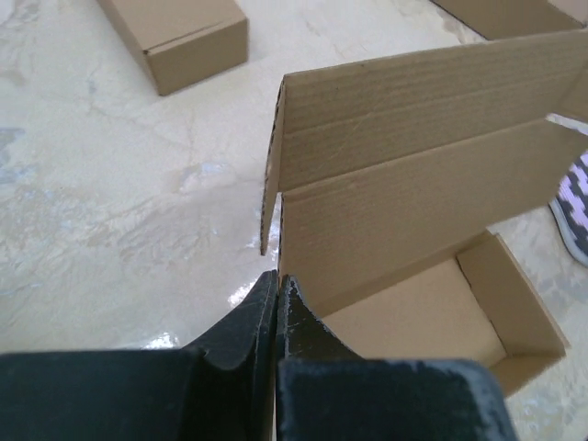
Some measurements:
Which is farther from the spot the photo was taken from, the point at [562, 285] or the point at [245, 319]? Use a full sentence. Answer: In this photo, of the point at [562, 285] and the point at [245, 319], the more distant one is the point at [562, 285].
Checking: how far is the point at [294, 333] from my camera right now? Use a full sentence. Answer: Looking through the camera, the point at [294, 333] is about 8.5 cm away.
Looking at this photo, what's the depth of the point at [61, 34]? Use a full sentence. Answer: The z-distance from the camera to the point at [61, 34] is 33.2 cm.
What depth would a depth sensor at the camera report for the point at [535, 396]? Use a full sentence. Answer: The point at [535, 396] lies at roughly 28.0 cm from the camera.
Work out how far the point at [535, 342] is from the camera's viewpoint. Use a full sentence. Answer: The camera sees the point at [535, 342] at a depth of 25.7 cm.
